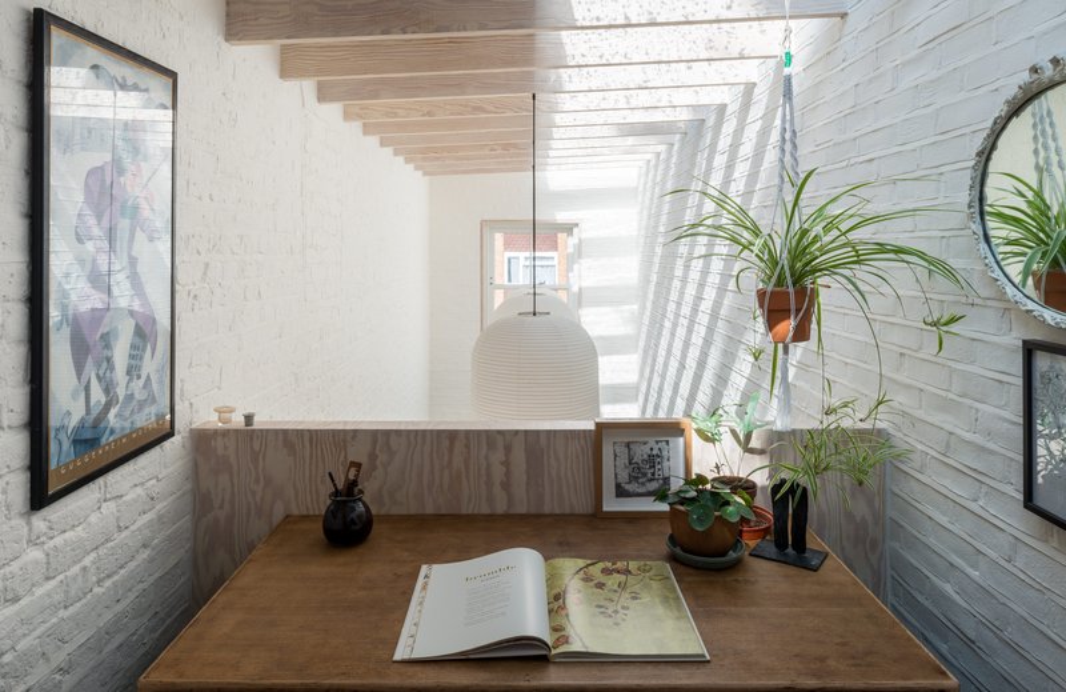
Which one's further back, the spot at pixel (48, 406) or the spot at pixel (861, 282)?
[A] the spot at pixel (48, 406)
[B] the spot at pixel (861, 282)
[B]
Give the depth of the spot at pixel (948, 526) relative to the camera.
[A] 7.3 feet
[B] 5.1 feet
[B]
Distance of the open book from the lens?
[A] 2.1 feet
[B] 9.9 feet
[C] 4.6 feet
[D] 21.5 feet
[C]
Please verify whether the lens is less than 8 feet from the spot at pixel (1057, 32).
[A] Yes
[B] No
[A]
